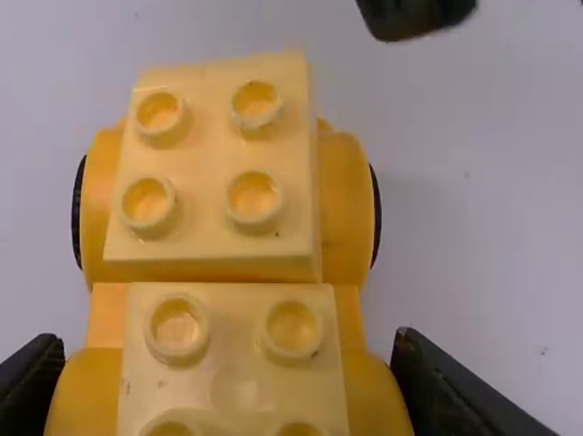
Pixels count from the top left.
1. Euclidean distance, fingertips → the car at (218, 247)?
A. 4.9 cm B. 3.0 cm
B
